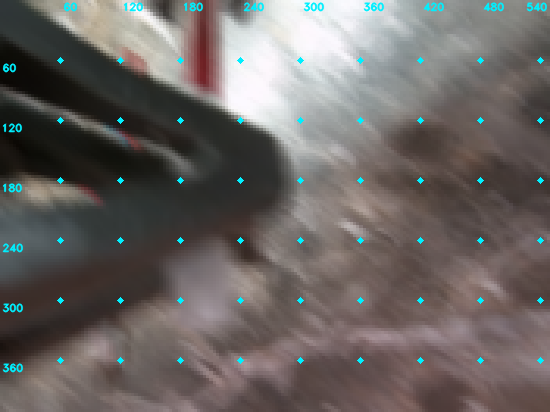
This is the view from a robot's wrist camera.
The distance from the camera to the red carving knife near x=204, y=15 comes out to 86 mm.
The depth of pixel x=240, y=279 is 159 mm.
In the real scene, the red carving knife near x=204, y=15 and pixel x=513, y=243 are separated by 119 mm, point to point.
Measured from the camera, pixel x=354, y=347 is 143 mm away.
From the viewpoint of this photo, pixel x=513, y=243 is 131 mm away.
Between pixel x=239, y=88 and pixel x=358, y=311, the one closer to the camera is pixel x=358, y=311.
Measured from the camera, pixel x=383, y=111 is 145 mm away.
